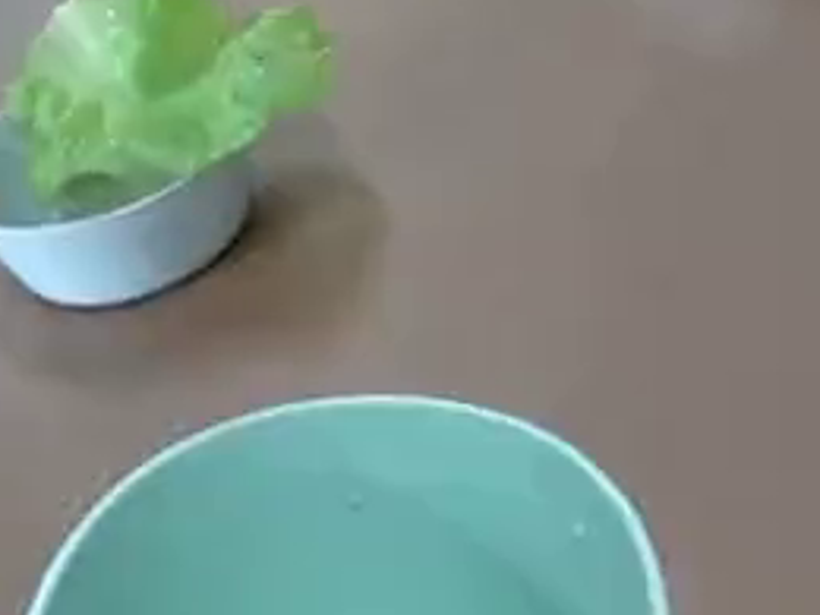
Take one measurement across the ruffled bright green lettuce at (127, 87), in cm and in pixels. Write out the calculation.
Physical size ~ 13.2 cm
Edge pixels: (18, 122), (319, 26)
Apparent size = sqrt((319 - 18)**2 + (122 - 26)**2) = 316 px
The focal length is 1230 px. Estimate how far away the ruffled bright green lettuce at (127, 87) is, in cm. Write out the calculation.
Distance from the camera = focal length * physical size / apparent size = 1230 * 13.2 / 316 = 51.4 cm
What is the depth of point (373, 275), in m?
0.452
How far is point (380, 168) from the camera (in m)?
0.504
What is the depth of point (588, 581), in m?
0.140
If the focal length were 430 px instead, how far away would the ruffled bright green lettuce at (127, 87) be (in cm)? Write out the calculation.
Distance from the camera = focal length * physical size / apparent size = 430 * 13.2 / 316 = 18.0 cm
